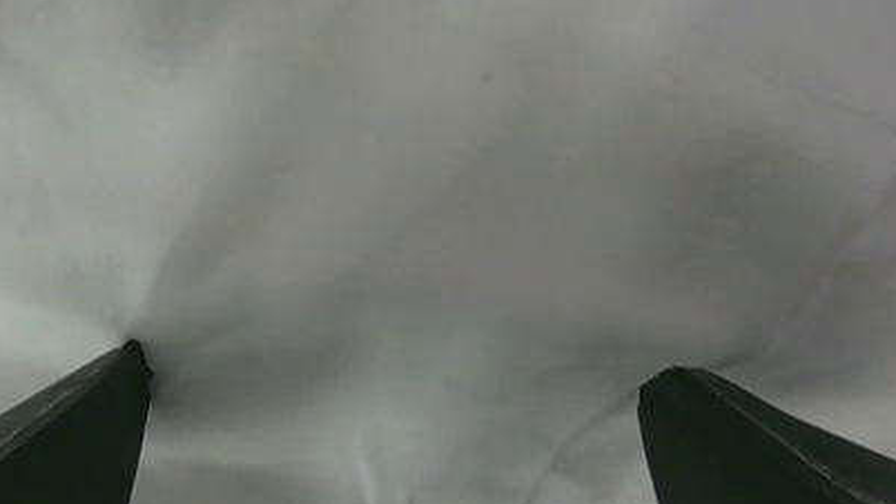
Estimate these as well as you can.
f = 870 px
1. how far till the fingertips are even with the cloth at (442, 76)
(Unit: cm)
roughly 2.0 centimeters
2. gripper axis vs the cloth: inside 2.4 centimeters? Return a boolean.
false
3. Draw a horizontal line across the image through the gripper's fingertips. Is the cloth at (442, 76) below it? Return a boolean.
false
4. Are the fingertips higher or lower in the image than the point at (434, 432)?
higher
